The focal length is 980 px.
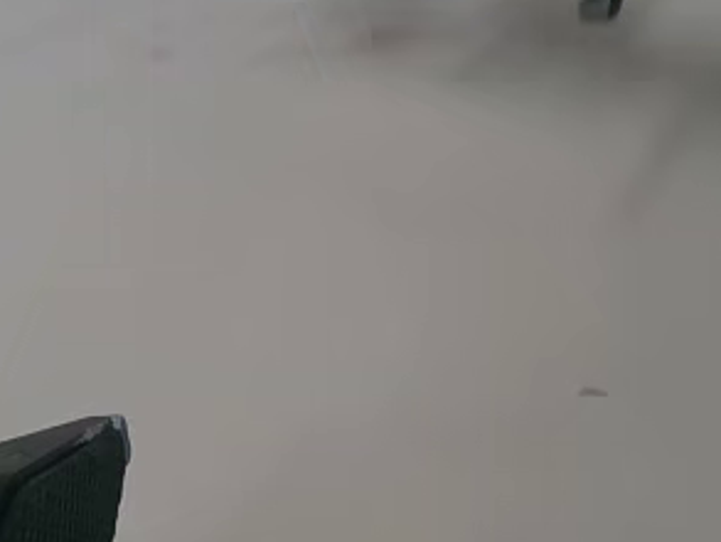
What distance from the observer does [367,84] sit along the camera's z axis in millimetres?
316

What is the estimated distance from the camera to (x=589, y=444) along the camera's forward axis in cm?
19.2

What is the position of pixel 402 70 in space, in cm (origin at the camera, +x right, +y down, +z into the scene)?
(1.4, -6.4, 32.5)

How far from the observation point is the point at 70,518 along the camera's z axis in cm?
8.5

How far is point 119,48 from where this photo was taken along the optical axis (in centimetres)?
33.5

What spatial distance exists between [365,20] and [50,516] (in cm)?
29.5

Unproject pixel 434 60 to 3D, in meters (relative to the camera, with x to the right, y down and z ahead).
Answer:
(0.024, -0.069, 0.331)

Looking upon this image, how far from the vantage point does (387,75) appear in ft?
1.057

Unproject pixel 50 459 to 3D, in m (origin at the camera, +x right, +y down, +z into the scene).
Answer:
(-0.027, 0.016, 0.083)

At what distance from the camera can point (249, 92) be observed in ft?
1.024

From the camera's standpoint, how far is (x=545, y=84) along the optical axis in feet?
1.051

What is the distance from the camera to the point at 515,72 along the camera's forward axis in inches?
12.83

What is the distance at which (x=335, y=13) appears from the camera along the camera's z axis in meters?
0.358
